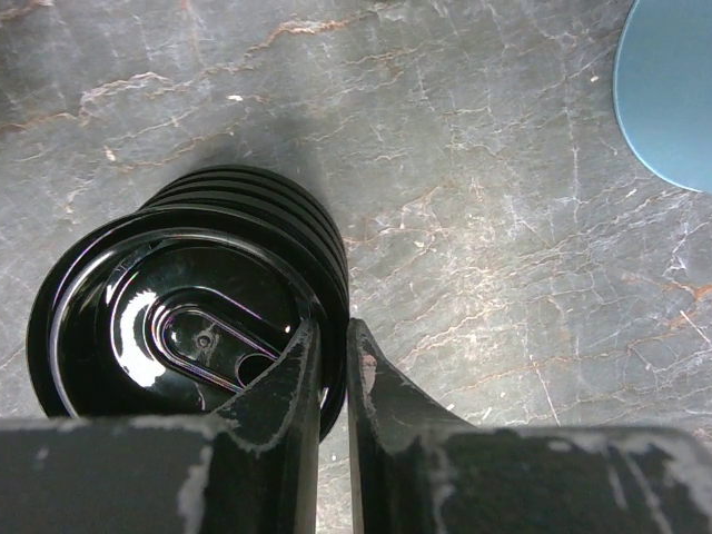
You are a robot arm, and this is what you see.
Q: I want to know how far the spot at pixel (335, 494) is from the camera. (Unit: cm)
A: 27 centimetres
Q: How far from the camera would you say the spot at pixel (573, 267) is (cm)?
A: 22 centimetres
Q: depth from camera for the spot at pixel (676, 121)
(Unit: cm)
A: 17 centimetres
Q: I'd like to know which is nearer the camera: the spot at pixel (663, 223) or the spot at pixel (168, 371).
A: the spot at pixel (168, 371)
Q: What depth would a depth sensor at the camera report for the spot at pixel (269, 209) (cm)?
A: 16 centimetres
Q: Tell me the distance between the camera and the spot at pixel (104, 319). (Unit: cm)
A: 14 centimetres
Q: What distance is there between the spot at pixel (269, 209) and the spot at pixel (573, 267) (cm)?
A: 14 centimetres
